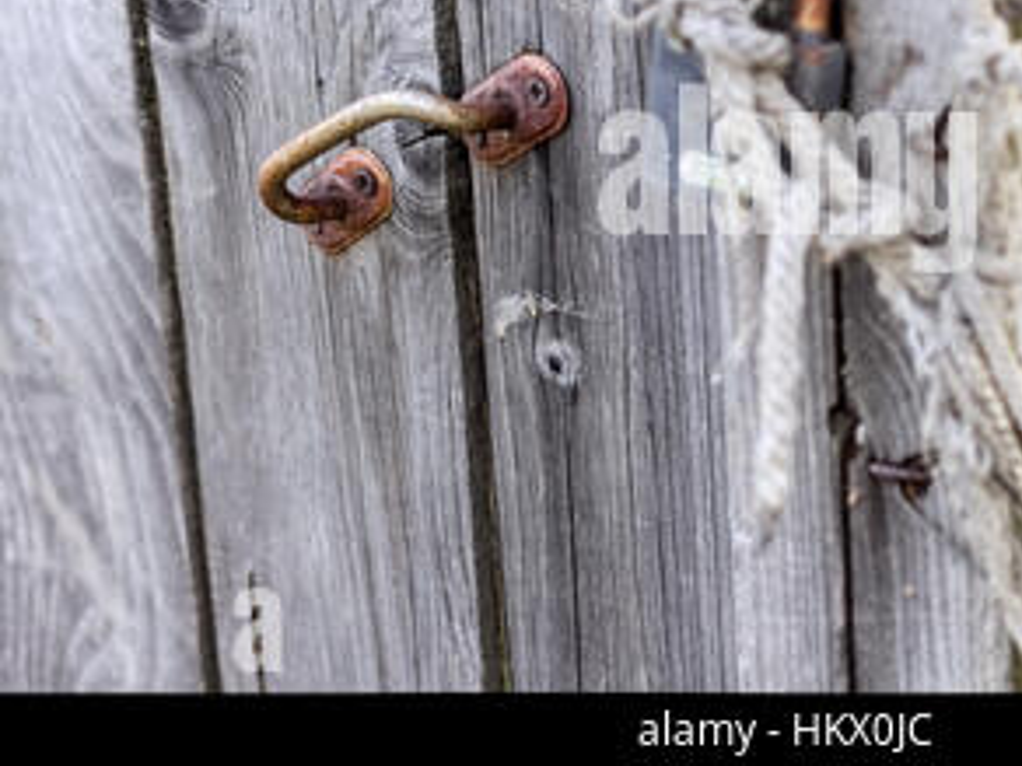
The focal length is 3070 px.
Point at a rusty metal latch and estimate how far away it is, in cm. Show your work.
Location: (369, 180)
Opposite edges: (264, 204), (565, 85)
Size in pixels = √((565 - 264)² + (204 - 85)²) = 324 px
Actual size ≈ 11.0 cm
Depth = focal length · actual size / size in pixels = 3070 · 11.0 / 324 = 104.2 cm
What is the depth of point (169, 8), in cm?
111.0
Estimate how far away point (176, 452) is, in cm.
116.2
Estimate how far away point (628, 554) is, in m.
1.071
